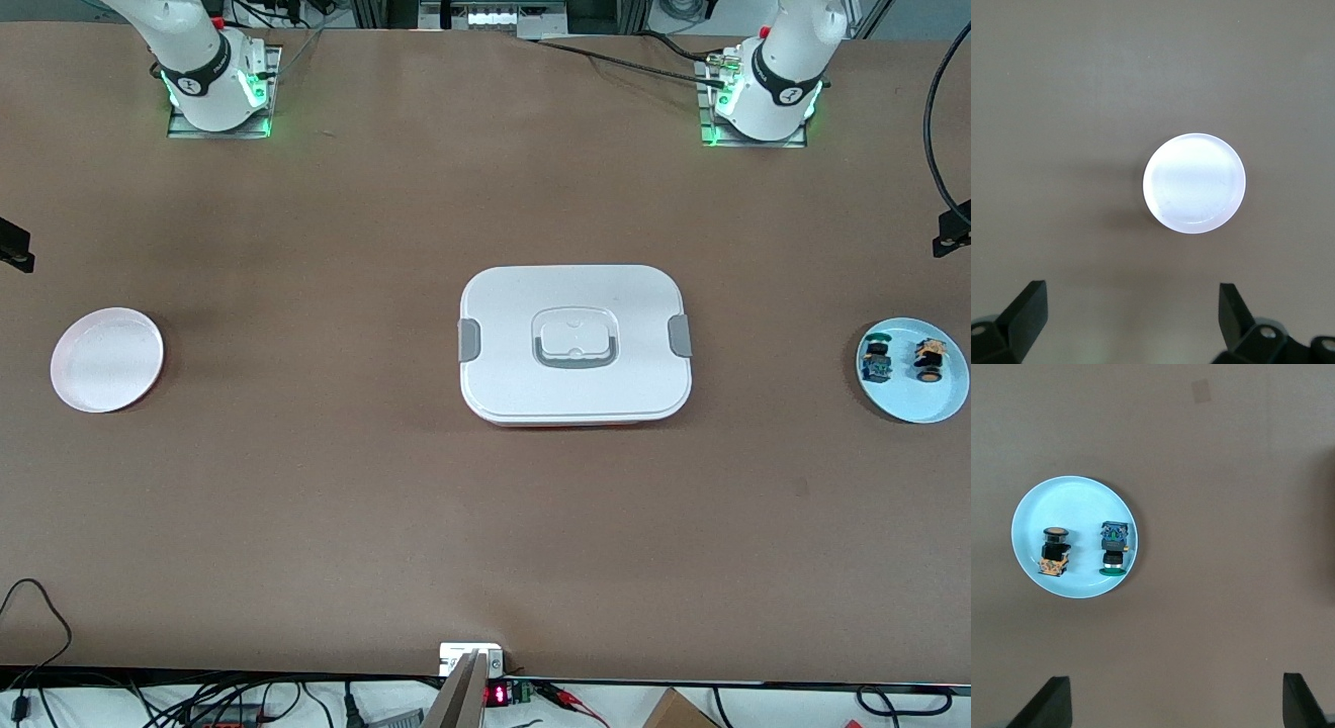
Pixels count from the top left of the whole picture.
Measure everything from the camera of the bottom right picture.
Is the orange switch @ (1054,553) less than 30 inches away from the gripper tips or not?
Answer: Yes.
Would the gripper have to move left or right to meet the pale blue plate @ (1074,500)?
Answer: Left.
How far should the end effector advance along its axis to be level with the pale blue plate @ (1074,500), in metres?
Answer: Around 0.38 metres.
